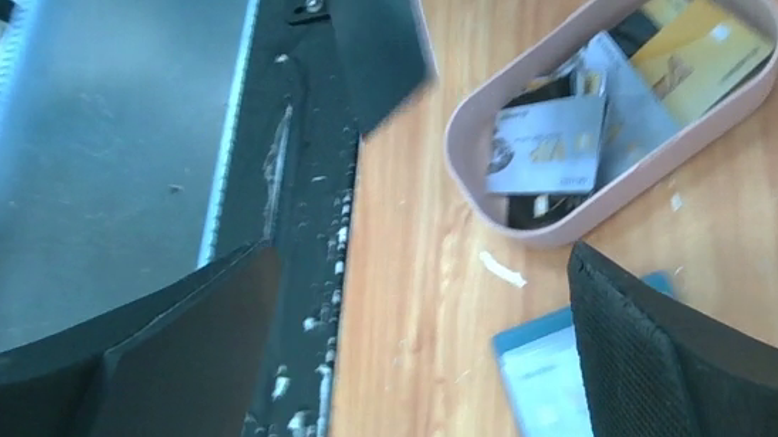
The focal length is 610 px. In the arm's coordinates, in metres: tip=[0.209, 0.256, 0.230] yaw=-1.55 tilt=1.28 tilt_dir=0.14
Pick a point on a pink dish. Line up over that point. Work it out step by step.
Pink dish: at (476, 115)
Spot straight below the gripper: (579, 352)
Offset right in the picture: about -0.047 m
Offset up in the picture: about 0.142 m
Picture right, in the arm's axes = (cos(yaw), sin(yaw)) = (cos(-1.55), sin(-1.55)) = (0.021, -1.000)
Picture up, in the arm's axes = (-sin(yaw), cos(yaw)) = (1.000, 0.021)
Move = offset right * picture right + offset up * picture up = -0.047 * (0.021, -1.000) + 0.142 * (1.000, 0.021) = (0.141, 0.050) m
Goal = tip + move = (0.209, 0.256) + (0.141, 0.050) = (0.350, 0.306) m
Distance to move = sqrt(0.141^2 + 0.050^2) = 0.150 m
Lined up already (within 0.02 m)? 0.150 >= 0.02, so no
